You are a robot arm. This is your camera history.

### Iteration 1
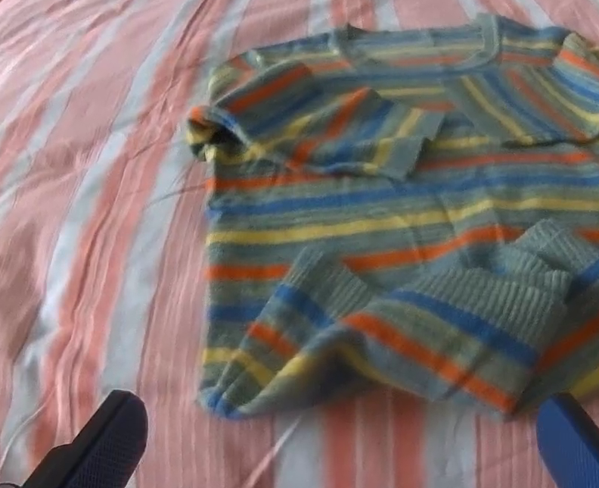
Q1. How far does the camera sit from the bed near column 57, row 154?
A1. 467 millimetres

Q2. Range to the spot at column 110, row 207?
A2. 399 millimetres

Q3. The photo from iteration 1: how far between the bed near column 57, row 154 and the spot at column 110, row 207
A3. 138 millimetres

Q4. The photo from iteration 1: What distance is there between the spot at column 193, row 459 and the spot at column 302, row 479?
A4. 66 millimetres


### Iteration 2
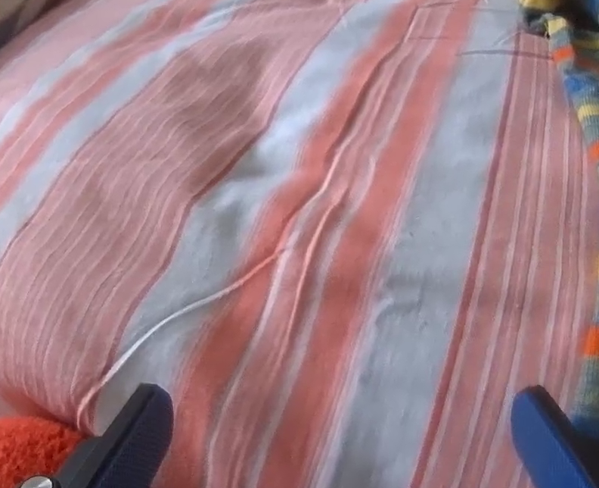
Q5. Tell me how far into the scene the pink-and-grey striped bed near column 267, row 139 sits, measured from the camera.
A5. 199 millimetres

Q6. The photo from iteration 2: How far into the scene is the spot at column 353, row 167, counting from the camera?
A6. 179 millimetres

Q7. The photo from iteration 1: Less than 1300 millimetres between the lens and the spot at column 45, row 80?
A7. yes

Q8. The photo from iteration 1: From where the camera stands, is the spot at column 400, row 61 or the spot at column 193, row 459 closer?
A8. the spot at column 193, row 459

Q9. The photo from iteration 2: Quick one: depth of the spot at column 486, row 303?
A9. 133 millimetres

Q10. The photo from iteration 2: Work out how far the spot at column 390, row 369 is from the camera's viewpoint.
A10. 130 millimetres

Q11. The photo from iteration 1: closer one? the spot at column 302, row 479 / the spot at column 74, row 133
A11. the spot at column 302, row 479

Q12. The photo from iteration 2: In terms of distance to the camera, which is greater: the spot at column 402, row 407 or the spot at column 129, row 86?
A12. the spot at column 129, row 86

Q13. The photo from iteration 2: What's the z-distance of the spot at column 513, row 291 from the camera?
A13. 133 millimetres

